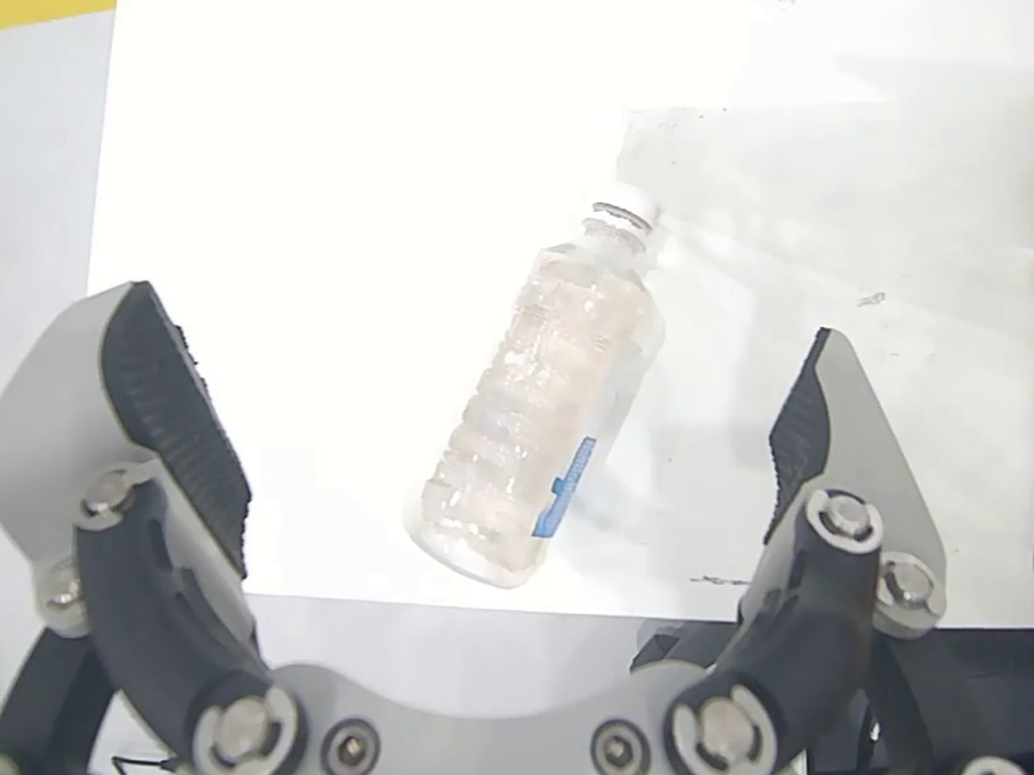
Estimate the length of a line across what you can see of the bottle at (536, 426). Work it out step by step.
Real span ≈ 18.0 cm
Opposite edges: (464, 573), (649, 197)
Apparent span = √((649 − 464)² + (573 − 197)²) = 419 px
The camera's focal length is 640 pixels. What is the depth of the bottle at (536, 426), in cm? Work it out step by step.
Distance from the camera = focal length × real span / apparent span = 640 × 18.0 / 419 = 27.5 cm
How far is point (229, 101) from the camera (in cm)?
37.8
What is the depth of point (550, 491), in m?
0.263
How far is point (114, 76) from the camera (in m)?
0.395
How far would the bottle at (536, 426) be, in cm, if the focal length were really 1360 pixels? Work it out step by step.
Distance from the camera = focal length × real span / apparent span = 1360 × 18.0 / 419 = 58.4 cm
